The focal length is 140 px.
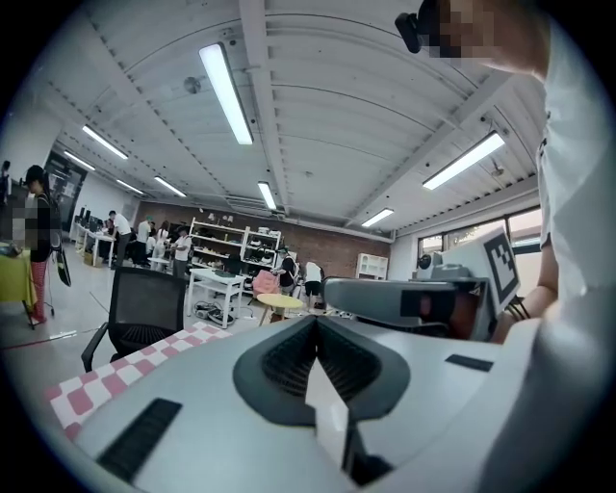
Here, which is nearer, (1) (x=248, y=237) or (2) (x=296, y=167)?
(2) (x=296, y=167)

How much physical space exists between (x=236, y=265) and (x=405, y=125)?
434.4cm

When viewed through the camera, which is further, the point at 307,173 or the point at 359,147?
the point at 307,173

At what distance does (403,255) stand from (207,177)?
6.090 m

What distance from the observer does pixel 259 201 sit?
13.189 ft

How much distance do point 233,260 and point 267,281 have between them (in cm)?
107.6

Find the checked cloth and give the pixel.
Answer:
(95,380)

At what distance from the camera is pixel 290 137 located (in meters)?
1.765

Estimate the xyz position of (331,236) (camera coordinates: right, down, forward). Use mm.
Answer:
(708, -294, 4650)

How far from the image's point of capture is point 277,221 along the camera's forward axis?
456.5 cm

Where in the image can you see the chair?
(144, 310)

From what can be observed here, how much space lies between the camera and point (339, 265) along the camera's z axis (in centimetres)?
459.6

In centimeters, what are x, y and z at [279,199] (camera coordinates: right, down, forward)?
(-81.7, -124.7, 382.2)

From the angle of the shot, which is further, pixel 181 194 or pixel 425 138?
pixel 181 194

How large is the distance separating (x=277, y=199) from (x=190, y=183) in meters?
2.788

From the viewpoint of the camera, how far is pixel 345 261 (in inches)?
181.75

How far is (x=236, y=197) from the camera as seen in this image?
3.832m

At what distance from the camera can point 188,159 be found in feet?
7.594

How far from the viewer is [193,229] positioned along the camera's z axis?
400.5cm
